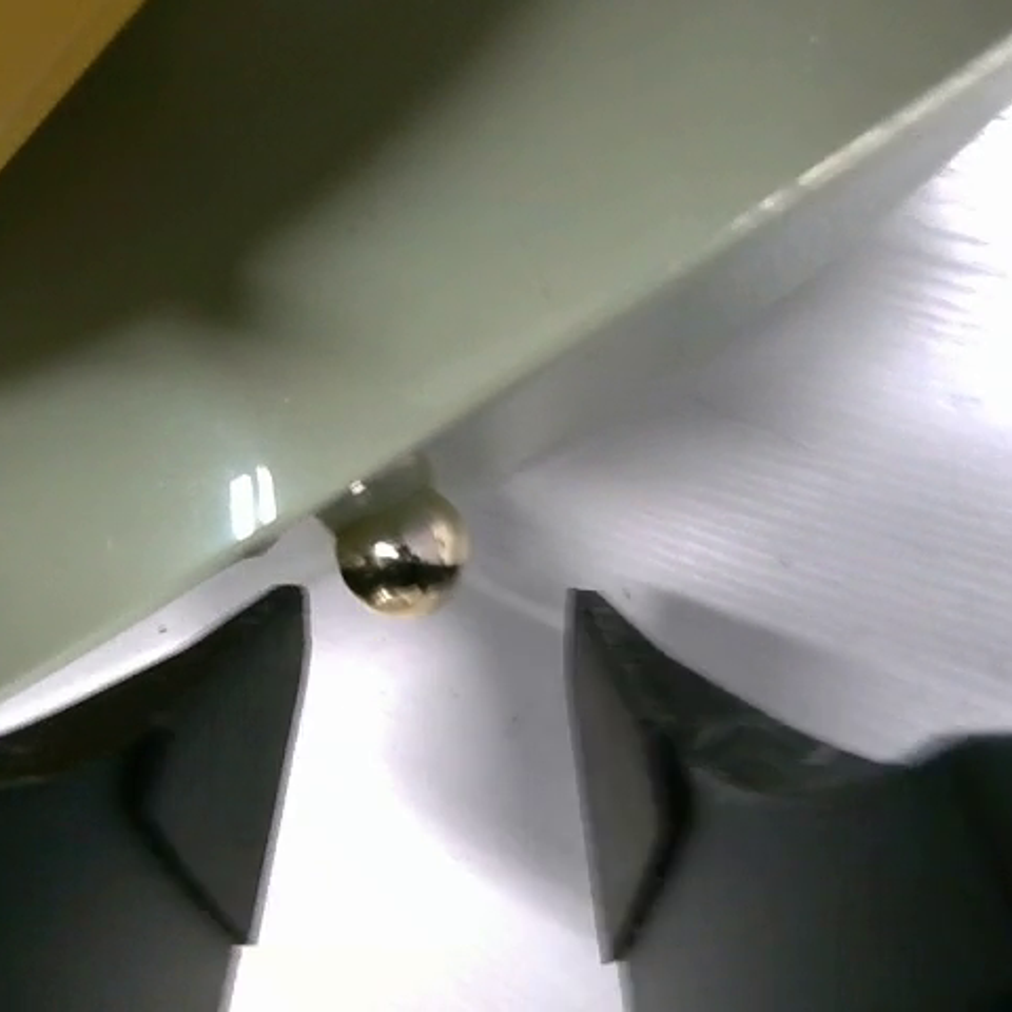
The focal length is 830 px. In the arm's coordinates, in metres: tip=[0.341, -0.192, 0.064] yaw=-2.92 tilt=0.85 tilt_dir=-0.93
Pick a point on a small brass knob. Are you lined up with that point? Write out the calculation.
Small brass knob: at (399, 553)
Where the gripper would land, going straight down: (533, 558)
Gap right in the picture ≈ -0.002 m
Gap up in the picture ≈ 0.011 m
Picture right, in the arm's axes = (cos(yaw), sin(yaw)) = (cos(-2.92), sin(-2.92)) = (-0.976, -0.220)
Picture up, in the arm's axes = (-sin(yaw), cos(yaw)) = (0.220, -0.976)
Move = gap right * picture right + gap up * picture up = -0.002 * (-0.976, -0.220) + 0.011 * (0.220, -0.976) = (0.004, -0.010) m
New position = tip + move = (0.341, -0.192) + (0.004, -0.010) = (0.345, -0.202) m
Length of the move = sqrt(0.004^2 + (-0.010)^2) = 0.011 m
Lined up (within 0.02 m)? 0.011 < 0.02, so yes
